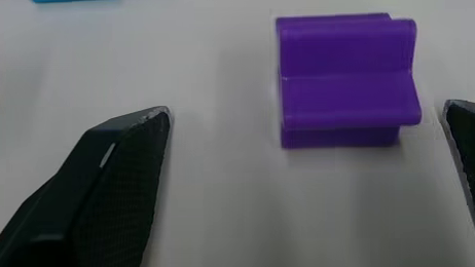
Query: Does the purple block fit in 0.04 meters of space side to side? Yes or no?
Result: yes
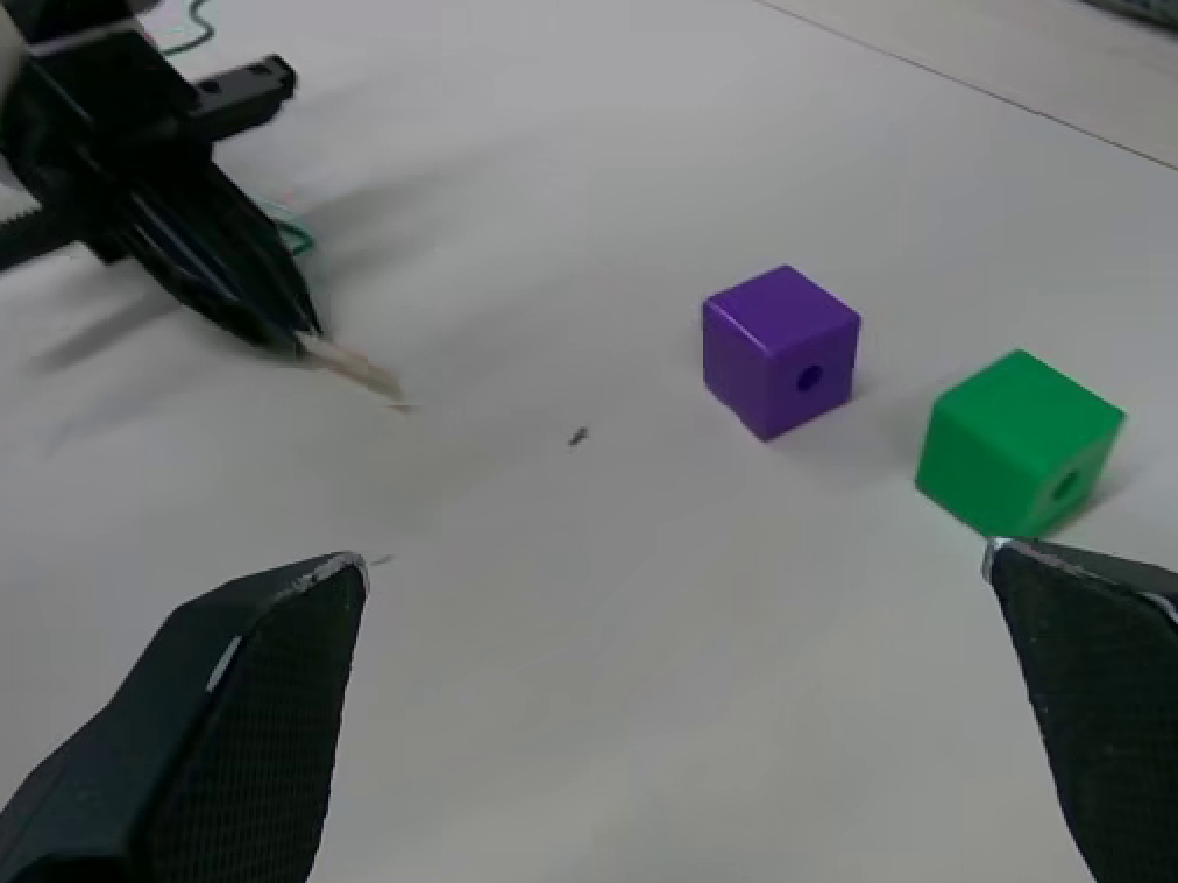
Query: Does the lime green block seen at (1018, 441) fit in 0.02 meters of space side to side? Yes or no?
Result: no
